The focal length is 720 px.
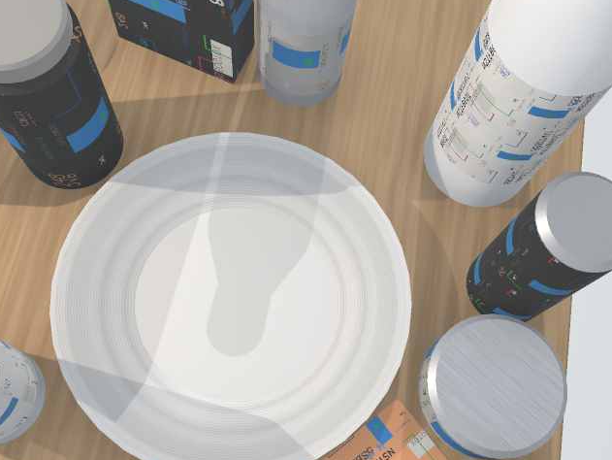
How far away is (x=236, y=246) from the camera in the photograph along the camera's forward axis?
18.44 inches

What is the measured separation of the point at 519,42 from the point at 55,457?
34.2 cm

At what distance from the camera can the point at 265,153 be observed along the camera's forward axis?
18.75 inches

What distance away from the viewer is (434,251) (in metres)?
0.480

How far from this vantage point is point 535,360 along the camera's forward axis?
423 mm

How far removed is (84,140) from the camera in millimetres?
424

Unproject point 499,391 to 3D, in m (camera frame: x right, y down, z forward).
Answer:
(0.113, 0.094, 0.416)

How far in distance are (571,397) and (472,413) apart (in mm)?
1012

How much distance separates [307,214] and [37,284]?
0.577 feet

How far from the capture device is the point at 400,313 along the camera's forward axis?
443mm

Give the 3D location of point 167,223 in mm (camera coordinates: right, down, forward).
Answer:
(-89, -4, 469)

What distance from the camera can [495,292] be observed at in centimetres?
42.4

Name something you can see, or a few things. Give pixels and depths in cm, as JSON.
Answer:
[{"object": "can", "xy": [555, 246], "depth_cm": 34.3}, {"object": "jar", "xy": [33, 74], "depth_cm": 35.3}]

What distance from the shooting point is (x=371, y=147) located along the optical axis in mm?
502

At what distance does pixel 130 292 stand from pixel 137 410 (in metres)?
0.074
